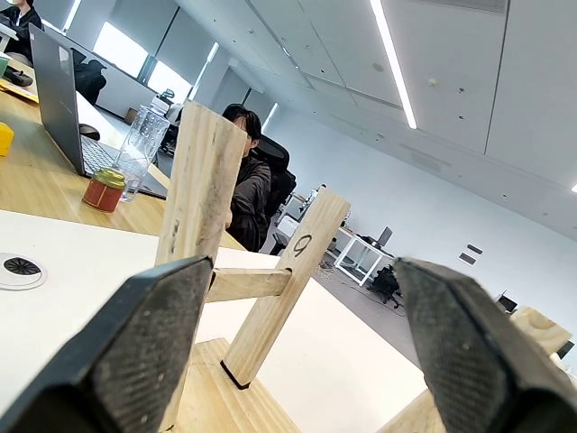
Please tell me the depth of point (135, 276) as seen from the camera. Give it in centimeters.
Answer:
6.8cm
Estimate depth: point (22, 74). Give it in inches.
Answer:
31.8in
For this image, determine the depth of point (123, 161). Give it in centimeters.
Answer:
54.9cm
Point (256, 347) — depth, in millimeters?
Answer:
254mm
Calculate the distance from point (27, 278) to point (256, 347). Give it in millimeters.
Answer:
227mm
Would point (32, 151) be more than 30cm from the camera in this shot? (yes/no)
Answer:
yes
